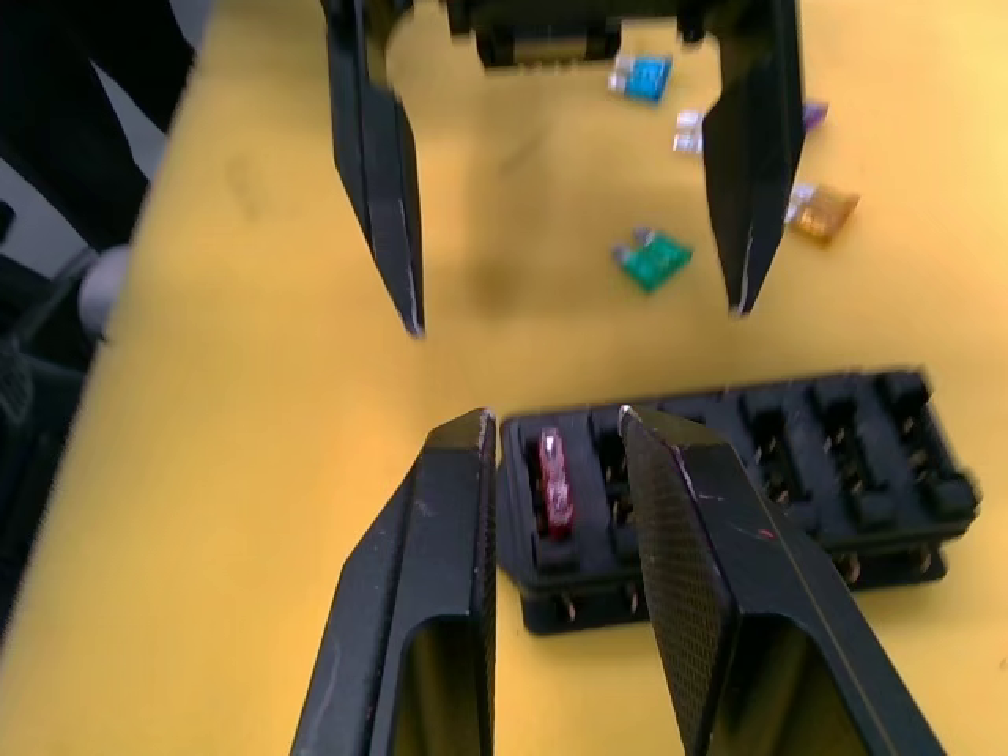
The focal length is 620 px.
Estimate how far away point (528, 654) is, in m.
0.133
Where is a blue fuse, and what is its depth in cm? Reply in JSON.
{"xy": [638, 77], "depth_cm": 20.8}
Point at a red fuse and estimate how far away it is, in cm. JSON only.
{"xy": [558, 500], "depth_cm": 12.7}
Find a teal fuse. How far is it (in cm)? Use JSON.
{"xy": [659, 255], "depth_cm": 17.8}
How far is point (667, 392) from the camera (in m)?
0.161
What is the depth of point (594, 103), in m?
0.208
